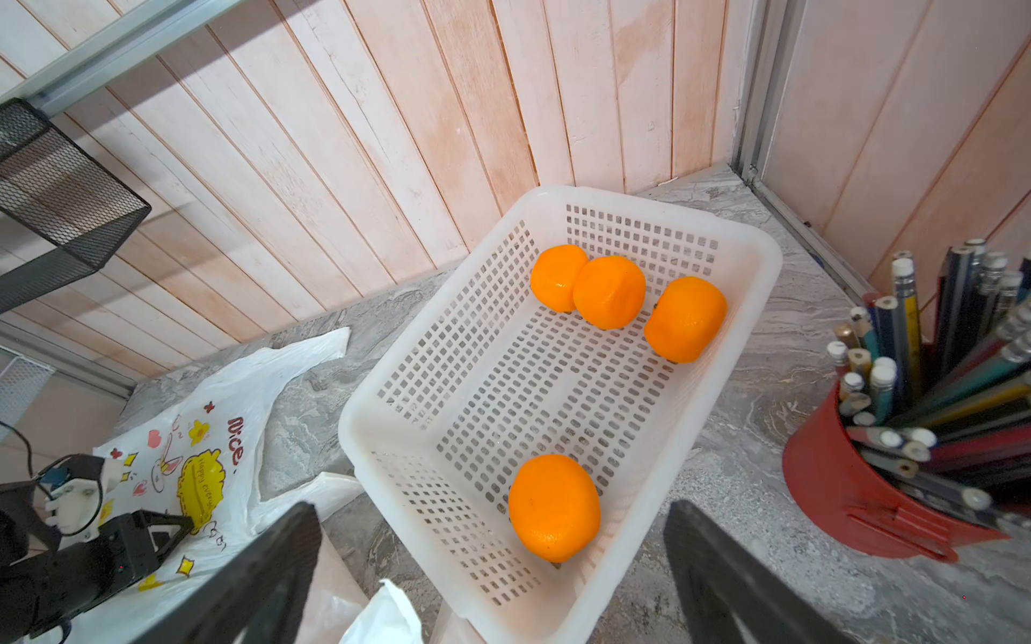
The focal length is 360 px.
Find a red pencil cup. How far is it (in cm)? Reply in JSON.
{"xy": [865, 485], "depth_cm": 19.5}
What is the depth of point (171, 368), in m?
0.760
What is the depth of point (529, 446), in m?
0.368
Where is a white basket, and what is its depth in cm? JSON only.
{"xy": [770, 262], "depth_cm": 27.9}
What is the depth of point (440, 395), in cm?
40.8
